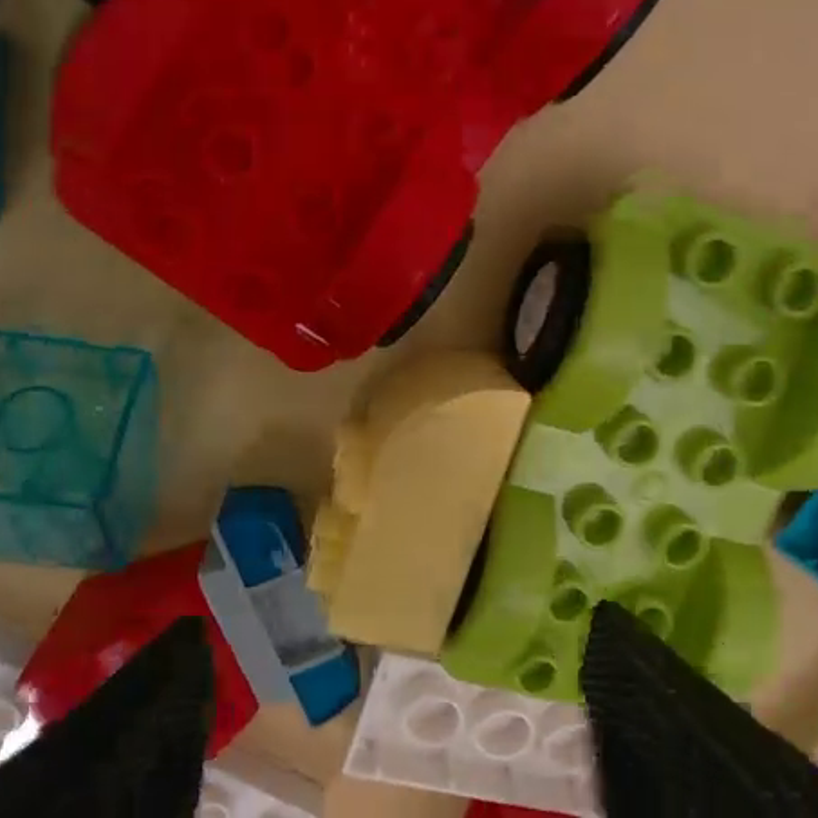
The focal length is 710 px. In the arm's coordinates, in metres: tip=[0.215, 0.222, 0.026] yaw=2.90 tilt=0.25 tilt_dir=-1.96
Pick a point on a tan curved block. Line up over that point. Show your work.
Tan curved block: pixel (434, 504)
Going straight down, the gripper lands at: (389, 569)
Offset right in the picture ≈ 0.008 m
Offset up in the picture ≈ 0.011 m
Picture right, in the arm's axes = (cos(yaw), sin(yaw)) = (cos(2.90), sin(2.90)) = (-0.971, 0.239)
Picture up, in the arm's axes = (-sin(yaw), cos(yaw)) = (-0.239, -0.971)
Move = offset right · picture right + offset up · picture up = 0.008 · (-0.971, 0.239) + 0.011 · (-0.239, -0.971) = (-0.010, -0.009) m
Goal = tip + move = (0.215, 0.222) + (-0.010, -0.009) = (0.205, 0.213) m
Length of the move = √((-0.010)² + (-0.009)²) = 0.013 m
Lined up before the move (within 0.02 m)? 0.013 < 0.02, so yes
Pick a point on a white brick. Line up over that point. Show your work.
White brick: pixel (468, 732)
Going straight down, the gripper lands at: (389, 569)
Offset right in the picture ≈ 0.017 m
Offset up in the picture ≈ -0.046 m
Picture right, in the arm's axes = (cos(yaw), sin(yaw)) = (cos(2.90), sin(2.90)) = (-0.971, 0.239)
Picture up, in the arm's axes = (-sin(yaw), cos(yaw)) = (-0.239, -0.971)
Move = offset right · picture right + offset up · picture up = 0.017 · (-0.971, 0.239) + (-0.046) · (-0.239, -0.971) = (-0.006, 0.049) m
Goal = tip + move = (0.215, 0.222) + (-0.006, 0.049) = (0.209, 0.271) m
Length of the move = √((-0.006)² + 0.049²) = 0.049 m
Lined up before the move (within 0.02 m)? 0.049 ≥ 0.02, so no
